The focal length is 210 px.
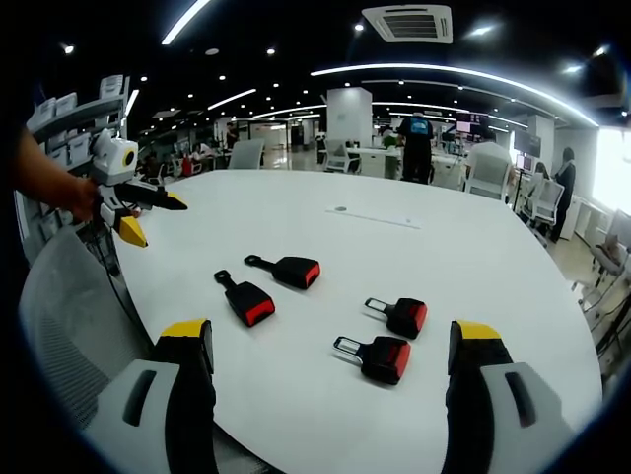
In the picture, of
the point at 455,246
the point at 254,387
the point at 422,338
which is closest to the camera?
the point at 254,387

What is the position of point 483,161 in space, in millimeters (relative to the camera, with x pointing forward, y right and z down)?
(1463, 1554, -688)

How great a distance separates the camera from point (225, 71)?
11.381 ft

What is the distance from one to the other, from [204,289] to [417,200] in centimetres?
82.6

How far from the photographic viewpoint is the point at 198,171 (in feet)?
13.340

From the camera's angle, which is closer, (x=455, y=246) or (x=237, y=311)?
(x=237, y=311)

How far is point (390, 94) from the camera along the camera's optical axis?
5.126 m

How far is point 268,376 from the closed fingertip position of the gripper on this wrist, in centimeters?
13.8

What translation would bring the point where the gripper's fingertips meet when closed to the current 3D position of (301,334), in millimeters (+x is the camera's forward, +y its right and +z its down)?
(130, -31, 73)

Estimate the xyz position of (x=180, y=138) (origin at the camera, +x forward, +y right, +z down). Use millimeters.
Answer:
(5257, -4665, -3141)

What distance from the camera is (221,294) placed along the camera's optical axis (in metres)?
0.320

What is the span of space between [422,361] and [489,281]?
261 millimetres

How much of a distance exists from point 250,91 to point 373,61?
11.332 feet

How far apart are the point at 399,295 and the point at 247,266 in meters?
0.293

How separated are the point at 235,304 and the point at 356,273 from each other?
221mm

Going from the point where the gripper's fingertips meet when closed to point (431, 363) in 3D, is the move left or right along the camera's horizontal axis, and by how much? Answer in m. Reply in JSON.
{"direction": "right", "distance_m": 0.132}

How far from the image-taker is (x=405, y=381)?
0.588ft

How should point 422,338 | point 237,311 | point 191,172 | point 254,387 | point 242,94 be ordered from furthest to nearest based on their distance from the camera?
point 242,94
point 191,172
point 237,311
point 422,338
point 254,387

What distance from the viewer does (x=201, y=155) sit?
4.091 metres

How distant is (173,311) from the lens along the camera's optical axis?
267 millimetres

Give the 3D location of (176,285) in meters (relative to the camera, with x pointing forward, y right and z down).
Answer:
(0.328, -0.283, 0.103)

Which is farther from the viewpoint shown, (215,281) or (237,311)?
(215,281)

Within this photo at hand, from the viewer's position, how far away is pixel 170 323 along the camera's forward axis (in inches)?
9.57

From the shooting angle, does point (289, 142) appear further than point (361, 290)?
Yes

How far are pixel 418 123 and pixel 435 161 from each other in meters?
0.580

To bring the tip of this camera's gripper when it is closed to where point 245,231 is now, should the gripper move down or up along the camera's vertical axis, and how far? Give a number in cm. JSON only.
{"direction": "up", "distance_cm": 6.7}

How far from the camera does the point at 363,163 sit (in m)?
2.950
